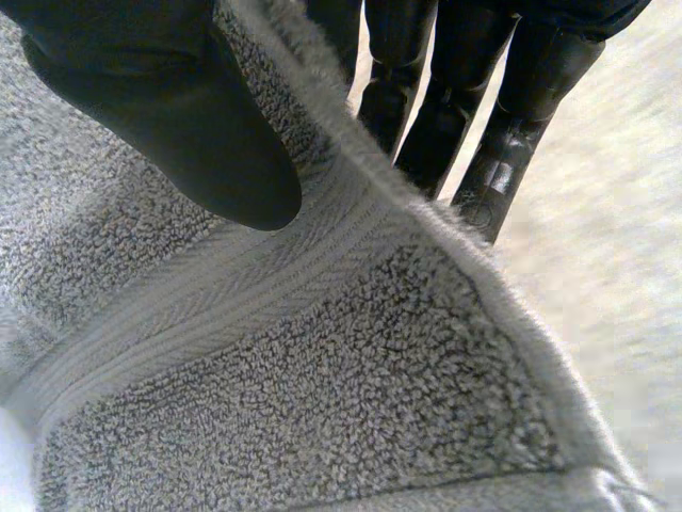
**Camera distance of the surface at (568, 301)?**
The surface at (568, 301) sits about 64.2 centimetres away.

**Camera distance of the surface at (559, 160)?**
The surface at (559, 160) sits about 60.9 centimetres away.

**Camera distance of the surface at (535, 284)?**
The surface at (535, 284) sits about 66.4 centimetres away.

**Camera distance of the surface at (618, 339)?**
The surface at (618, 339) sits about 61.5 centimetres away.

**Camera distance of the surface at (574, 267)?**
The surface at (574, 267) sits about 62.6 centimetres away.

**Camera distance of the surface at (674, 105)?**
The surface at (674, 105) sits about 52.8 centimetres away.

